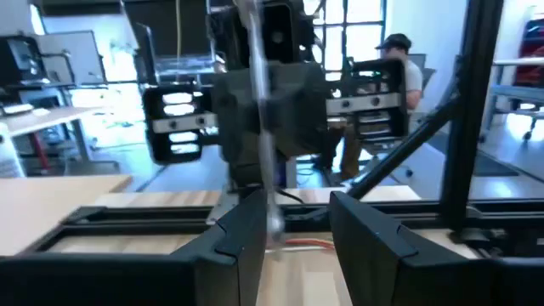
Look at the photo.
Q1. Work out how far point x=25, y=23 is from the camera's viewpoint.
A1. 3.76 m.

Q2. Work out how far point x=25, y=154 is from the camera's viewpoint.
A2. 3.49 m.

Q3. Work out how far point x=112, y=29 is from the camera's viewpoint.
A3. 4.00 m.

